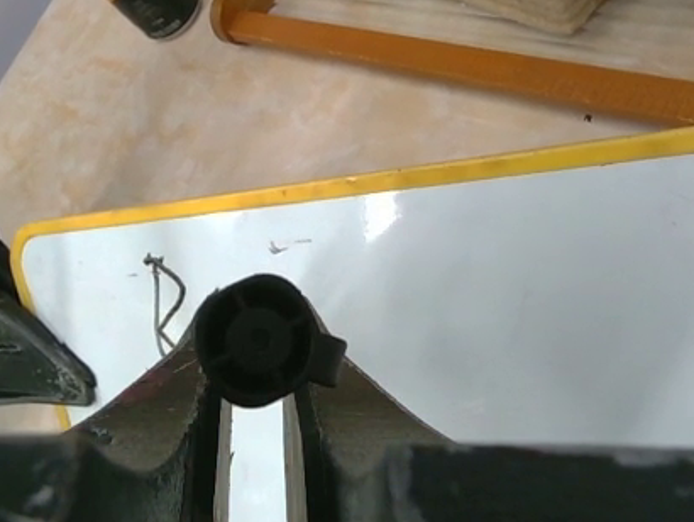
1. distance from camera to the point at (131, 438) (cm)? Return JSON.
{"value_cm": 7.5}
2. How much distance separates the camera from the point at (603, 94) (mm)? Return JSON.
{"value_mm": 307}
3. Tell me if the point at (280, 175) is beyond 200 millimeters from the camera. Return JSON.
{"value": true}
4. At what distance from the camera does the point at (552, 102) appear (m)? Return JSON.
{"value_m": 0.328}
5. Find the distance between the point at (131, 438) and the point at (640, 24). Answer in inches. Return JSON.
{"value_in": 13.1}
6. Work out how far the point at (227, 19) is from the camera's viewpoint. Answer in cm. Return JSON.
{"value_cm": 43.4}
